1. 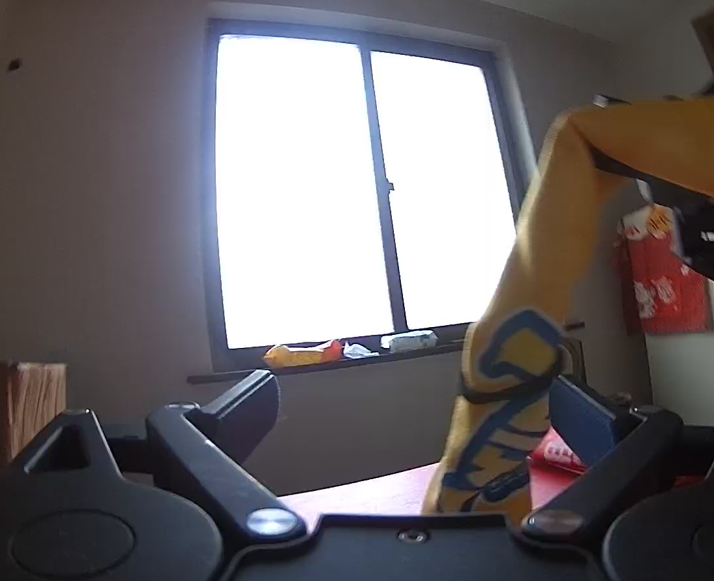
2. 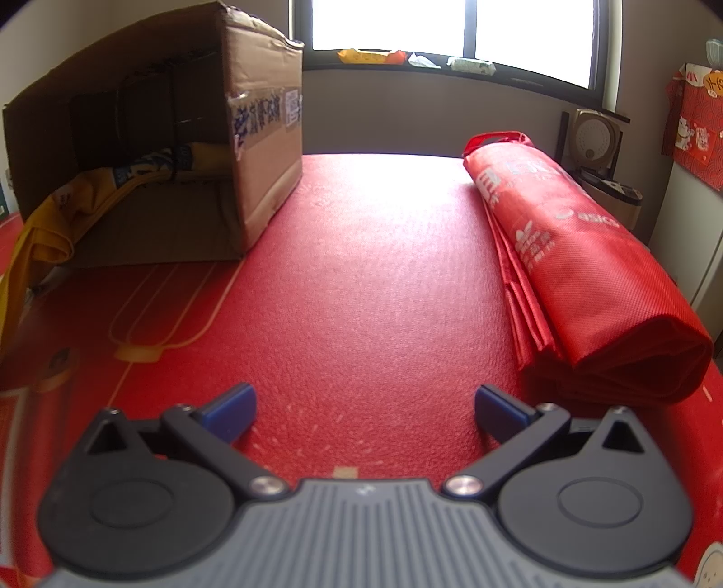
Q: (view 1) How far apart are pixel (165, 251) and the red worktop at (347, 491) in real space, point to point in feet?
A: 3.6 feet.
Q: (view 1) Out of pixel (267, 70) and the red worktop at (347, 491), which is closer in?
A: The red worktop at (347, 491).
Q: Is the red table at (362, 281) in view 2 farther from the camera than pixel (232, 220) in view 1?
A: No.
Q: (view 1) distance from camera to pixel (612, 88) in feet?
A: 7.6 feet.
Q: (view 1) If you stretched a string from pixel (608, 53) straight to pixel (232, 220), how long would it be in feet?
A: 7.7 feet.
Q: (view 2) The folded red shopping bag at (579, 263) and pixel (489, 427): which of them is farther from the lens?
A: The folded red shopping bag at (579, 263).
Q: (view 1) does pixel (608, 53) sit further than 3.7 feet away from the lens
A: Yes.
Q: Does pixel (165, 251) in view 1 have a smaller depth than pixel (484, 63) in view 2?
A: No.
